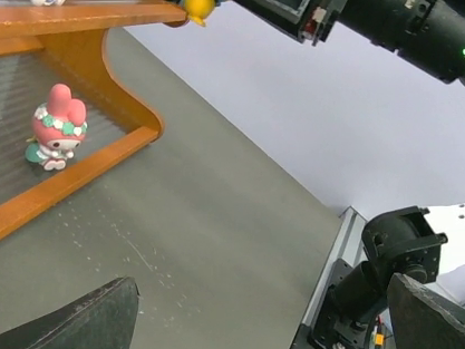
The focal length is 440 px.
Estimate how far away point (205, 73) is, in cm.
80.0
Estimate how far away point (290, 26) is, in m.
0.353
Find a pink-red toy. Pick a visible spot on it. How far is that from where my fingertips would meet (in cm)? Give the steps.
Where the fingertips would meet: at (260, 286), depth ~ 14.9 cm
Pink-red toy: at (59, 126), depth ~ 35.5 cm
Ahead = object depth - fingertip depth = 35.5 - 14.9 = 20.6 cm
Right of the fingertips ~ -16.3 cm
Down from the fingertips ~ -10.4 cm
Straight-line distance = sqrt(ahead**2 + right**2 + down**2) = sqrt(20.6**2 + (-16.3)**2 + (-10.4)**2) = 28.3 cm
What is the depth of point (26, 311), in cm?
30.4
